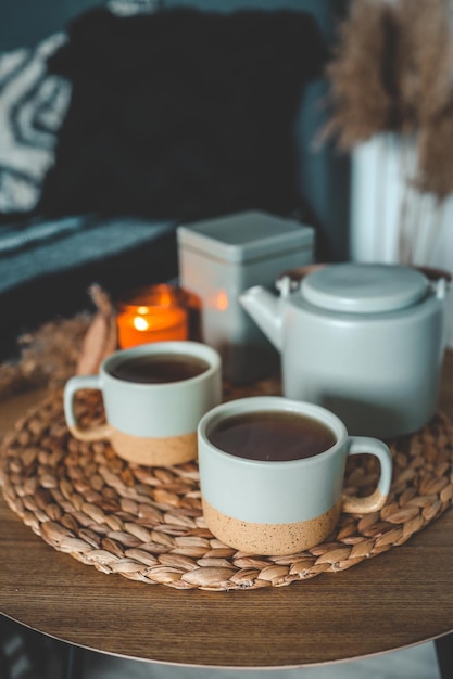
**Question:** Does the width of the teapot exceed 0.067 m?
**Answer:** Yes.

**Question:** check: width of the white ceramic mug at 280,485 < 0.2 m?
**Answer:** Yes.

**Question:** how wide the glass candle holder is in meters? Roughly is fine.
**Answer:** 0.07 m.

**Question:** Where along the depth axis is the white ceramic mug at 280,485, counting from the camera in meters? Roughly is fine.
**Answer:** 0.69 m.

**Question:** Longest visible extent of the teapot lid at 364,287 in meters? Roughly is fine.
**Answer:** 0.10 m.

